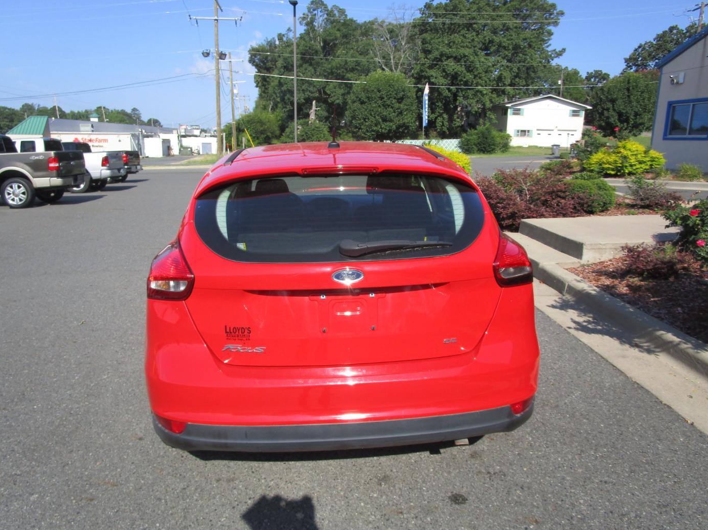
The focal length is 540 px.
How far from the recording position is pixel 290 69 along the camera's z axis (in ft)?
240

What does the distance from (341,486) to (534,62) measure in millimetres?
74638

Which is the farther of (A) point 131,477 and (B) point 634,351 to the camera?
(B) point 634,351

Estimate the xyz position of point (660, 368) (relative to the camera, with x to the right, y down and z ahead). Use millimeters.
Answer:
(2296, 775, 4084)

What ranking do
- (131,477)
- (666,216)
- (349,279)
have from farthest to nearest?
(666,216) > (131,477) > (349,279)

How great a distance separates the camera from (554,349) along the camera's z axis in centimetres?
452

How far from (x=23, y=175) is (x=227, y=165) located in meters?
14.2

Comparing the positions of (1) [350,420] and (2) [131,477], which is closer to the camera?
(1) [350,420]

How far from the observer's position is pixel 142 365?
4.30m

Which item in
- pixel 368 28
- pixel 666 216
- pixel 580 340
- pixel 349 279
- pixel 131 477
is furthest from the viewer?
pixel 368 28

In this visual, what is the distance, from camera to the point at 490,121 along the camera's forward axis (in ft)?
211

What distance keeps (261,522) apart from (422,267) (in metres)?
1.42

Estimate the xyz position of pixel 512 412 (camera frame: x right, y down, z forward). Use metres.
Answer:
(0.77, 0.72, 2.65)

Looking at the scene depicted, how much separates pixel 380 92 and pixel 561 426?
50.6 metres

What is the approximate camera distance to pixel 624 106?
3659cm

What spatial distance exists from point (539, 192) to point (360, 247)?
300 inches

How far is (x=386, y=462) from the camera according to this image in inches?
118

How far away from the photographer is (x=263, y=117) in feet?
207

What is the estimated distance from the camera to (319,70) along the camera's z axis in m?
72.0

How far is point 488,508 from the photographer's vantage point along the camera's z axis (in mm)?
2636

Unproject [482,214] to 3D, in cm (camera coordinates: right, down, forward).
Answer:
(65, -26, 275)

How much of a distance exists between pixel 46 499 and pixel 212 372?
115 cm

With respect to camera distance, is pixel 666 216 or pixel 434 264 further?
pixel 666 216
